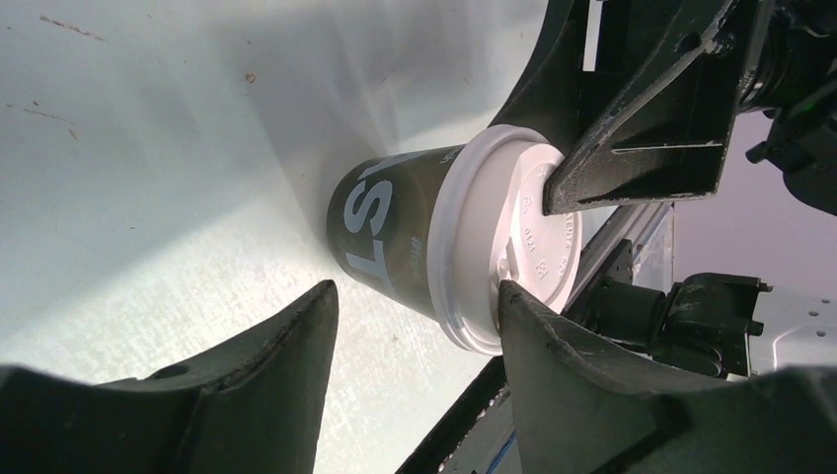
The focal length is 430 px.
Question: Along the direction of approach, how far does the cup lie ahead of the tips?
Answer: 11 mm

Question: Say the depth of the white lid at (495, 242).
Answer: 136 mm

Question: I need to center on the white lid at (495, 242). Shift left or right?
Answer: right

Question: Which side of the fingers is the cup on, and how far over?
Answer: right: 8 mm

